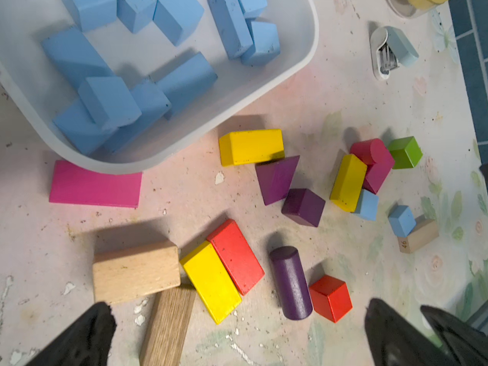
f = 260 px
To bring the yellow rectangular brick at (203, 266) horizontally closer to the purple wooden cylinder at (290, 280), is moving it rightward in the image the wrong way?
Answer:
No.
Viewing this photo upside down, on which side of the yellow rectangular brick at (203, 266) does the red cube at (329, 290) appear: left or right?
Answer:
Left.
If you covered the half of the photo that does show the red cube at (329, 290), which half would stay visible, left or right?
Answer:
Left.
